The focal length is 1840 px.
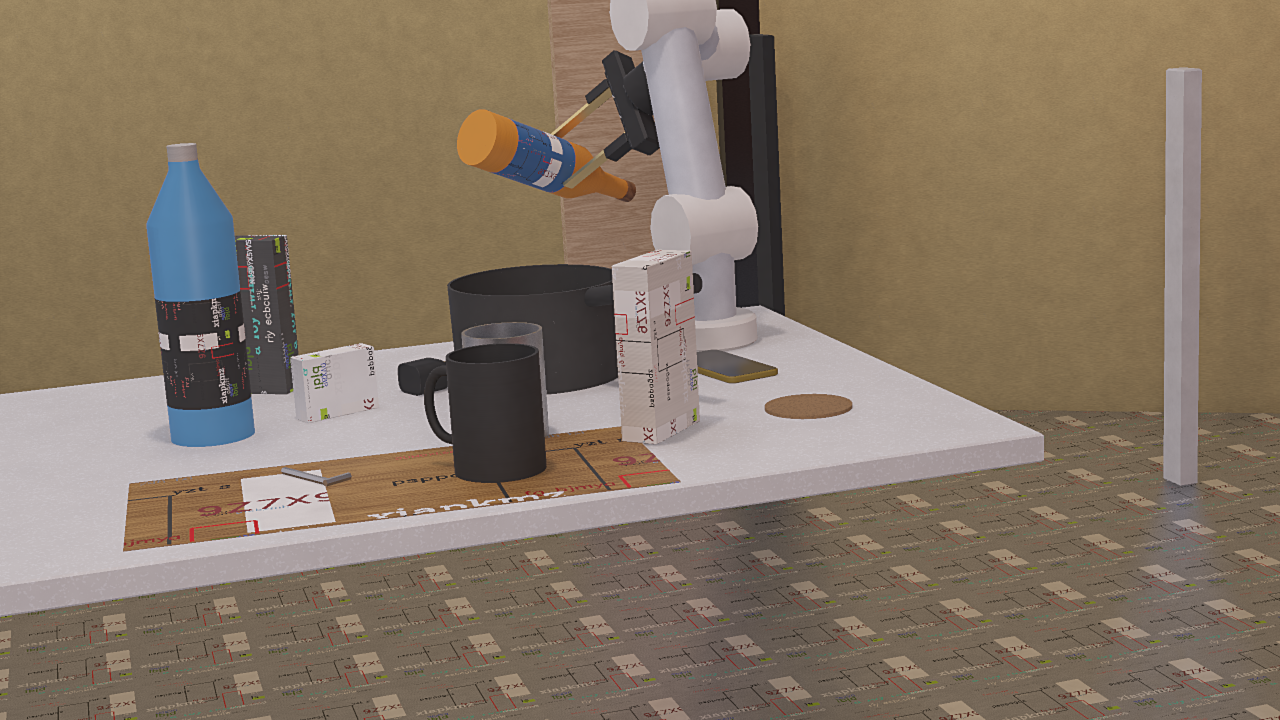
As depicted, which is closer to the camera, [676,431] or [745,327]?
[676,431]

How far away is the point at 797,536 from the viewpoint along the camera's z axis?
417.3 centimetres

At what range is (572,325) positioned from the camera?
206.0cm

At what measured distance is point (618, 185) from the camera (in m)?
2.62

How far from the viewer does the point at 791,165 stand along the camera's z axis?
16.943ft

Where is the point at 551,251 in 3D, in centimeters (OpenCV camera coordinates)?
(-26.0, -31.8, 540.9)

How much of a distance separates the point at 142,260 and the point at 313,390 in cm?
397.8

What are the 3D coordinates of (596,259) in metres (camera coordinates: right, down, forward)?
(-0.102, -0.236, 4.337)

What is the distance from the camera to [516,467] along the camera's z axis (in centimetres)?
173.0

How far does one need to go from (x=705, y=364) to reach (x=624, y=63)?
541 mm

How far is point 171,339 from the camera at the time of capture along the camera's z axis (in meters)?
1.91

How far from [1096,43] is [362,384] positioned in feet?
10.94

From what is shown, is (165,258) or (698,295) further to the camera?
(698,295)

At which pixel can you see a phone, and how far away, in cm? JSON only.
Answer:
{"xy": [731, 367], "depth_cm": 211.3}

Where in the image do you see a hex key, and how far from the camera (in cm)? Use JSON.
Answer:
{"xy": [316, 477], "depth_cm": 176.0}

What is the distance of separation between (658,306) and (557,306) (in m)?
0.26

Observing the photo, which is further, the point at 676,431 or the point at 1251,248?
the point at 1251,248

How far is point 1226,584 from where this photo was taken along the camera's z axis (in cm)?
372.3

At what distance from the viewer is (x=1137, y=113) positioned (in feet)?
16.04
